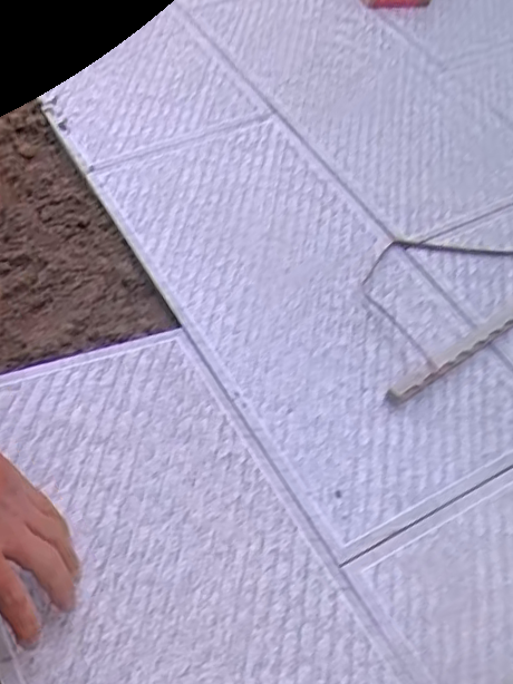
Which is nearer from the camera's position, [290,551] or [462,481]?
[290,551]

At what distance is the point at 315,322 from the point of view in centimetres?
75.6

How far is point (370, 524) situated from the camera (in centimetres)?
61.7

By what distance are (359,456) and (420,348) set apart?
0.15 metres

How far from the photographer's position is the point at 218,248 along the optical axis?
81.1 cm

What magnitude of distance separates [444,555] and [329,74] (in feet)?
2.38

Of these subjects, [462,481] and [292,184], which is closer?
[462,481]

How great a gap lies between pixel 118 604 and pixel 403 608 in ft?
0.83

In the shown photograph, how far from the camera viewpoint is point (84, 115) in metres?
0.93

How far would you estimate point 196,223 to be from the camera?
0.83 m

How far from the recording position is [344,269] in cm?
79.9

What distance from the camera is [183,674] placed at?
49.6 cm

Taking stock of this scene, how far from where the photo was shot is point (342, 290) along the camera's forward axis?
2.560 feet

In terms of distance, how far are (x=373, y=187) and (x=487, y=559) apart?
1.653 ft

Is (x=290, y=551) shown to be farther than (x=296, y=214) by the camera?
No

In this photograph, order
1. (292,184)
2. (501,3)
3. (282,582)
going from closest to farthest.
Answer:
(282,582), (292,184), (501,3)

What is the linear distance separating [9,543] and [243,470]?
25.3 centimetres

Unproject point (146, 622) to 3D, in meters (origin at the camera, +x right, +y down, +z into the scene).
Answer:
(-0.090, 0.229, 0.515)

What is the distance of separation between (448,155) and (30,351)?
627 mm

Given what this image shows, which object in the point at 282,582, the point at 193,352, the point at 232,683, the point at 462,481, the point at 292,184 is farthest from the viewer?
the point at 292,184

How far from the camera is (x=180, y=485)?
23.89 inches

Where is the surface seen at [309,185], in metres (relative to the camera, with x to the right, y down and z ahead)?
(0.069, -0.204, 0.874)

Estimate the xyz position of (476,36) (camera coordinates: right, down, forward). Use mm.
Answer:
(369, -512, 1153)
